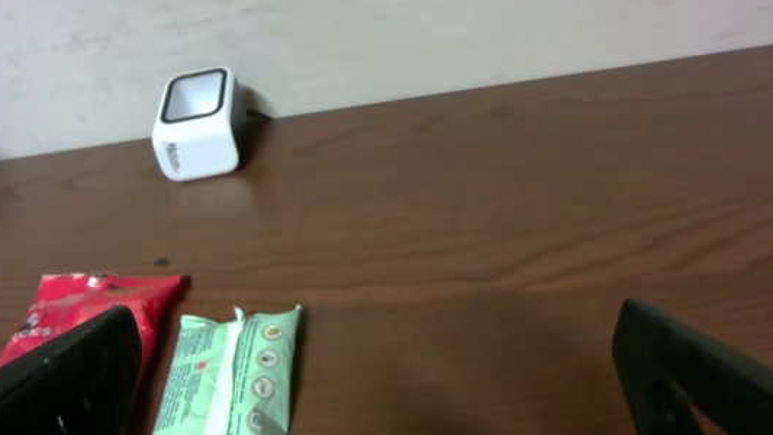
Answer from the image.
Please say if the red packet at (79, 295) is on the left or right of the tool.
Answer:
Left.
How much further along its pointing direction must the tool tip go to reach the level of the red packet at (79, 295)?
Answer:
Approx. 20.3 cm.
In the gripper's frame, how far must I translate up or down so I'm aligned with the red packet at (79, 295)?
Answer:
Down by 15.2 cm.
